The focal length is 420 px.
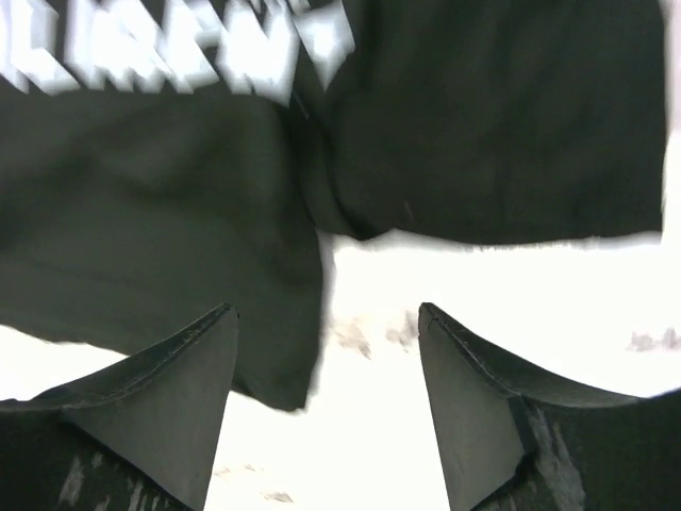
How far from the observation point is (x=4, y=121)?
9.80 inches

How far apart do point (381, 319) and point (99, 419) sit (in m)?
0.187

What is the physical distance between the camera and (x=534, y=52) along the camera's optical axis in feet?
0.588

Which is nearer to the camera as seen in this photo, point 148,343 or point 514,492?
point 514,492

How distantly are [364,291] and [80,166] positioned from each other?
7.27 inches

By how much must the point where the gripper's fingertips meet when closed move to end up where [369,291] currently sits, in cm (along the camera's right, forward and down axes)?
(2.1, 8.8, -0.1)

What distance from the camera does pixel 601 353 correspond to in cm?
22.1

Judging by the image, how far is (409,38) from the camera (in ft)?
0.614

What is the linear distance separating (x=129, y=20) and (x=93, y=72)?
0.037m

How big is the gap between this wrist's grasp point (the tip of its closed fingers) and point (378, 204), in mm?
84

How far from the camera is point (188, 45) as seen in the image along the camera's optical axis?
0.689 feet

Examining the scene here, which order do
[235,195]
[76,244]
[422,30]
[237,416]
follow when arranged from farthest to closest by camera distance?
[237,416] → [76,244] → [235,195] → [422,30]

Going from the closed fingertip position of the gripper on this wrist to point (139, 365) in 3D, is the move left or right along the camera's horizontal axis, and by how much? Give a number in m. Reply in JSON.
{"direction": "left", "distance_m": 0.039}

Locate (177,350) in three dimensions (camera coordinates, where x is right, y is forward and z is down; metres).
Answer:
(-0.040, 0.100, 0.022)

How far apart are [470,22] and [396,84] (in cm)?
4.0

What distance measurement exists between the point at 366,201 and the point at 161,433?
153 mm

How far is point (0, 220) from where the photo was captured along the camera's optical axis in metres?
0.271

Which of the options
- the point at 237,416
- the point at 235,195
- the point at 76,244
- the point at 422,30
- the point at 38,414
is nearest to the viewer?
the point at 38,414

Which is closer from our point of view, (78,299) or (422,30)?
(422,30)

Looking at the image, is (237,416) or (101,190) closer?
(101,190)

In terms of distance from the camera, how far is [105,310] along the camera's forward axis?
0.914ft

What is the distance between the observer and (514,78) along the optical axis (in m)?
0.183

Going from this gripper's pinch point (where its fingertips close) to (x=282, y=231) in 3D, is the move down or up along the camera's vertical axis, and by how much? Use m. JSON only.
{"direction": "up", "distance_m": 0.034}

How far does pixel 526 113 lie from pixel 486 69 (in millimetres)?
27

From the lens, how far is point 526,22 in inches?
6.93

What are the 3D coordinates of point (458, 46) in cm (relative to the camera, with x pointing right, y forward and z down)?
(5.1, 18.3, -9.4)

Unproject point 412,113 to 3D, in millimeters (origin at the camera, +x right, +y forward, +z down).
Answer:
(32, 196, -68)
